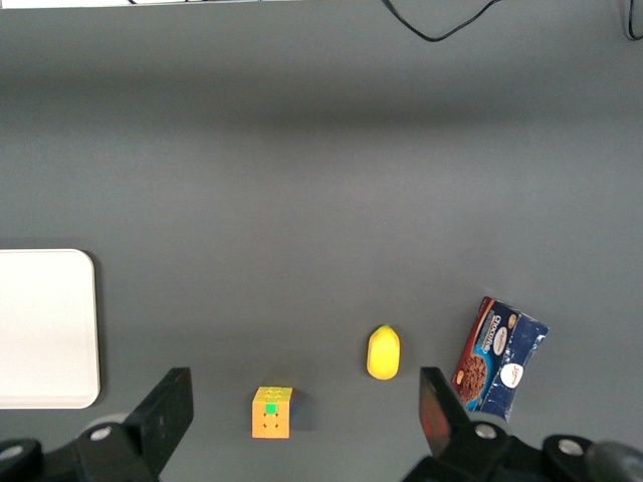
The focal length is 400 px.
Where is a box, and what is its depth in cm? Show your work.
Pixel: (505, 336)
Endpoints: (464, 346), (523, 372)
Size in the image = √((523 - 464)² + (372 - 346)²) = 64 px
Actual size ≈ 9.0 cm
Depth = focal length · actual size / size in the image = 400 · 9.0 / 64 = 56.2 cm
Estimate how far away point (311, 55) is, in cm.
58.3
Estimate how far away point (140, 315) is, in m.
0.62
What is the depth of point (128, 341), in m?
0.63
